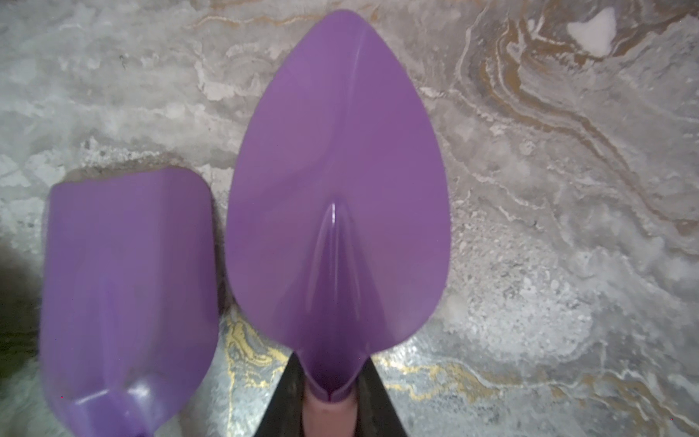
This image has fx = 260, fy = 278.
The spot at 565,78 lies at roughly 12.1 cm from the camera.
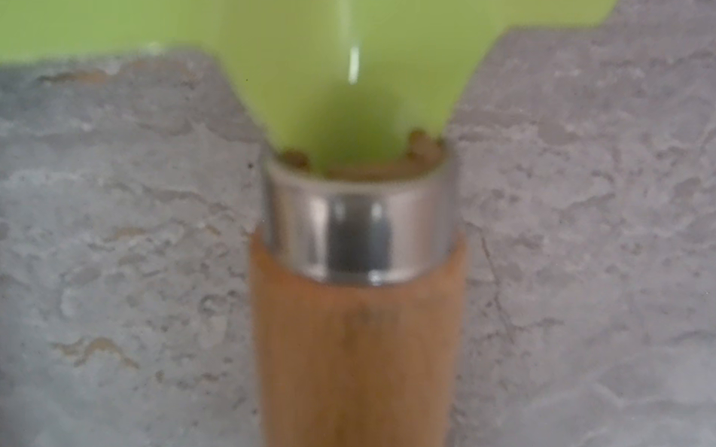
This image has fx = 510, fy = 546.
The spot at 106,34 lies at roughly 8.2 cm from the camera.
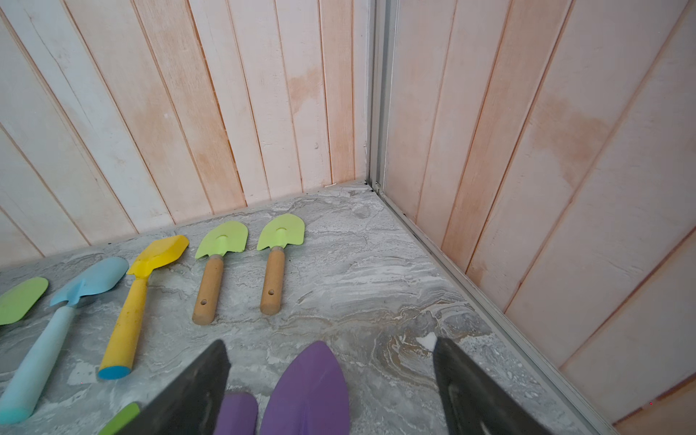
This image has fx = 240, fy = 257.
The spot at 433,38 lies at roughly 32.8 cm from the camera.
